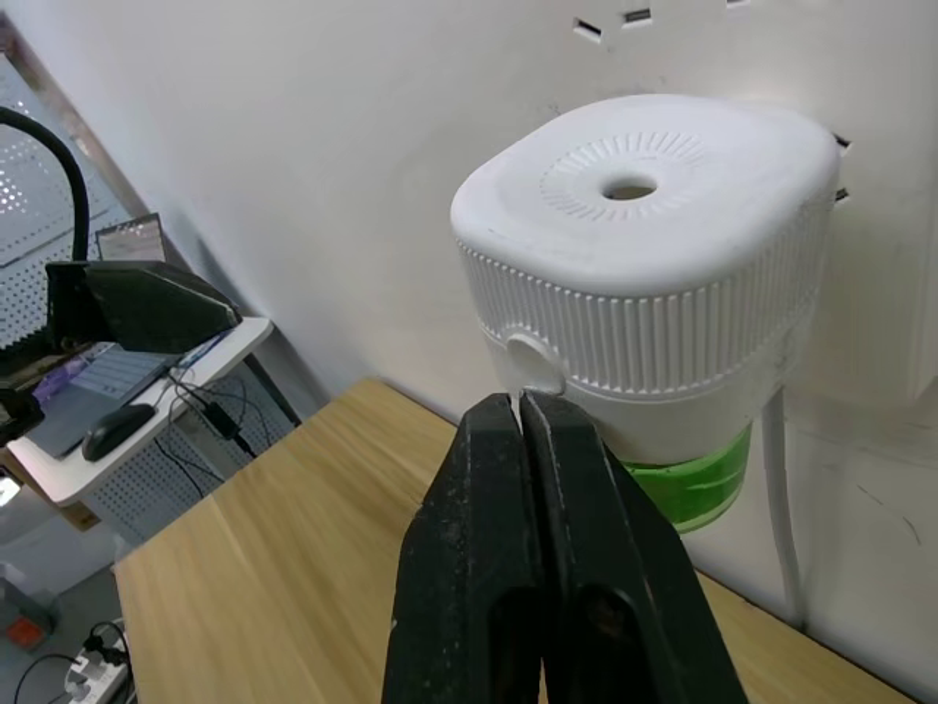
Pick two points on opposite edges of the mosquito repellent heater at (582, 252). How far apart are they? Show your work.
Real size ≈ 6.5 cm
Edge pixels: (456, 197), (800, 349)
Size in pixels = sqrt((800 - 456)^2 + (349 - 197)^2) = 376 px
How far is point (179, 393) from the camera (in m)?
0.87
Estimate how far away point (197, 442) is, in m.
0.88
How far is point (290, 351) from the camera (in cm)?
85.5
